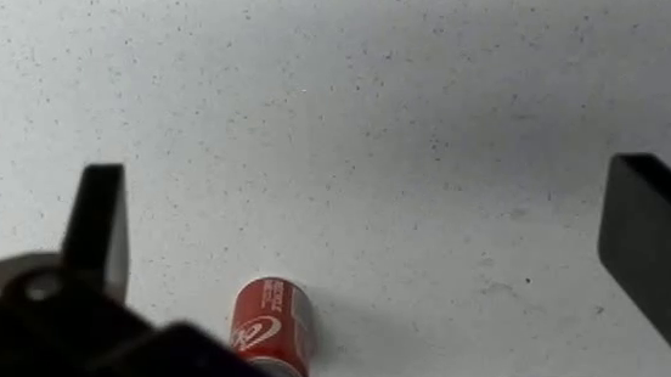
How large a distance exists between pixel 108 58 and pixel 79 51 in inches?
0.85

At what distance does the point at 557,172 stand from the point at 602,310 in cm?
11.5

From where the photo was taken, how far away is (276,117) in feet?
2.056

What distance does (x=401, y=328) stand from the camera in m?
0.698

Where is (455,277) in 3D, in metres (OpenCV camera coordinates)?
(0.084, 0.064, 0.681)

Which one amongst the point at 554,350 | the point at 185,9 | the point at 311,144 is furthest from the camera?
the point at 554,350

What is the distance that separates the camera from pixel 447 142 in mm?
638

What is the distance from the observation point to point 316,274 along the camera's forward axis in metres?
0.677

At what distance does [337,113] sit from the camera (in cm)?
62.7

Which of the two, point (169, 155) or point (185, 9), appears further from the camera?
point (169, 155)

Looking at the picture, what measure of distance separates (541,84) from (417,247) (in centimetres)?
14.6

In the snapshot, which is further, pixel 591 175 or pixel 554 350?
pixel 554 350

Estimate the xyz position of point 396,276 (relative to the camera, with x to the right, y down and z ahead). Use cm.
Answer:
(4.3, 6.4, 68.0)

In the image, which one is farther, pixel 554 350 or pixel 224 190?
pixel 554 350

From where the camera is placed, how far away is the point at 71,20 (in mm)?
593

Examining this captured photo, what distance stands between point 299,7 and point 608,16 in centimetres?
20.1

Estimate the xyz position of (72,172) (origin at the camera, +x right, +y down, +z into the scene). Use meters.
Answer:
(-0.195, -0.011, 0.640)

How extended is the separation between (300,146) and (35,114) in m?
0.194

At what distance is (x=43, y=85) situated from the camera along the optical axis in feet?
2.009

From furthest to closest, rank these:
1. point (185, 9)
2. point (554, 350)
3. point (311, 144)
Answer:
point (554, 350) > point (311, 144) > point (185, 9)

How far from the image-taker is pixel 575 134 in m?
0.638

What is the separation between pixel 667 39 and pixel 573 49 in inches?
2.33

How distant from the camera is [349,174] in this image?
0.645 meters
